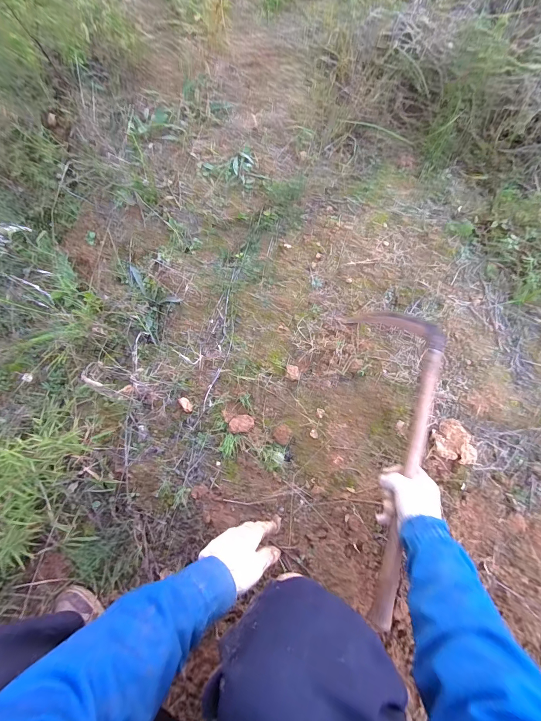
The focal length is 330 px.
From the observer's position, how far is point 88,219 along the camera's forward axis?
3.009 feet

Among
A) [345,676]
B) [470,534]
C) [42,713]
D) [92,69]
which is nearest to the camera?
[345,676]

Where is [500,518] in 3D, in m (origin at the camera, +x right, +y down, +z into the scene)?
(0.459, 0.316, 0.652)

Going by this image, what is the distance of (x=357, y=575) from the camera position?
603 millimetres

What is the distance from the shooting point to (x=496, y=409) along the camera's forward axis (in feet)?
2.231

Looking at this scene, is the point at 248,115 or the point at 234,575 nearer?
the point at 234,575

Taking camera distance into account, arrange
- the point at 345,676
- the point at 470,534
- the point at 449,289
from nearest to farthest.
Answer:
the point at 345,676
the point at 470,534
the point at 449,289

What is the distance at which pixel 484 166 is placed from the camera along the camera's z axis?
0.902 meters

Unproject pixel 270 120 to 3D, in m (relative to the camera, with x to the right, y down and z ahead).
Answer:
(0.000, -0.689, 0.955)

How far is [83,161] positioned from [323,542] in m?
1.069

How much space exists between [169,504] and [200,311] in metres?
0.440

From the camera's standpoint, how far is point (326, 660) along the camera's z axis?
0.743 feet

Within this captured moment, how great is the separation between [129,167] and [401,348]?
831 millimetres

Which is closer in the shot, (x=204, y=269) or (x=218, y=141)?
(x=204, y=269)

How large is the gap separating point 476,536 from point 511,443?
0.668 ft

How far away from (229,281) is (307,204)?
29.5 cm

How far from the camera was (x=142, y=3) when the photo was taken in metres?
1.234

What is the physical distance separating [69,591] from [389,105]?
1448 millimetres

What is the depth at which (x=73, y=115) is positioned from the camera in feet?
3.192

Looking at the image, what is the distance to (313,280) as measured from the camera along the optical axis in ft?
2.594

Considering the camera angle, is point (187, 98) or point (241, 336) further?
point (187, 98)

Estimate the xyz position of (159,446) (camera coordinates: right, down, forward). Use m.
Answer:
(-0.248, 0.193, 0.728)

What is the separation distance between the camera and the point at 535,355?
28.46 inches
